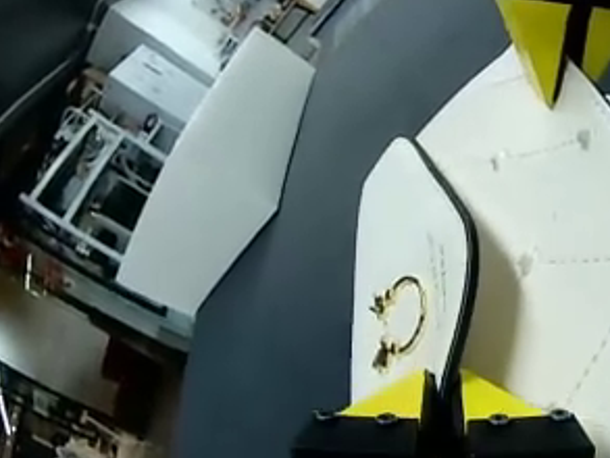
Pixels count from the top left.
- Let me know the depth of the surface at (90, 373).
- 142.9in
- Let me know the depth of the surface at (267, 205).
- 21.3in
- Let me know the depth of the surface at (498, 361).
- 4.4in
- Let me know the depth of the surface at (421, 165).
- 7.1in
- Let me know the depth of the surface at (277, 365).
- 13.9in
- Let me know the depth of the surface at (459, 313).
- 4.6in
